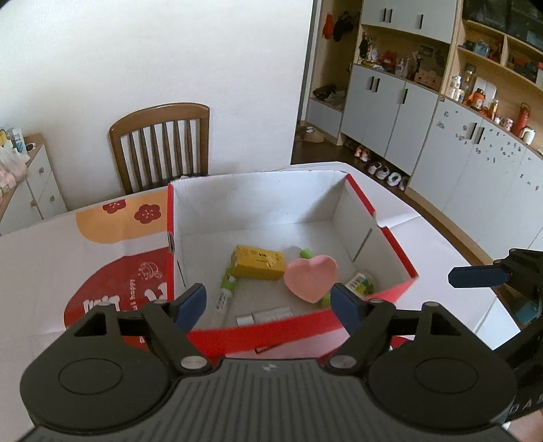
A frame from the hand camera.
Compute the depth of point (193,242) in camera coordinates. Reply in plain English.
The range from the camera to point (193,242) is 39.2 cm.
Depth of point (283,331) from the viewer? Reply in plain English.
The distance between the camera and point (283,331) comes out to 24.3 cm.
Point (215,251) is how far from the camera? Reply in plain English.
The camera sees point (215,251) at a depth of 38.7 cm.
Need the farther of point (333,56) and point (341,209) from the camera. Reply in plain English.
Given point (333,56) and point (341,209), the farther one from the lens is point (333,56).
If you measured from the camera, would point (229,95) or point (459,317) be closer? Reply in plain English.
For point (229,95) versus point (459,317), closer to the camera is point (459,317).
Give me the direct distance from point (283,331) to point (229,95). Reply in plain English.
The distance separating point (283,331) and point (229,95) is roughly 110.8 cm.
How far apart, point to point, are point (193,242) and point (459,317)? Reply in plain English.
Point (459,317) lies at a distance from point (193,242) of about 47.8 cm.
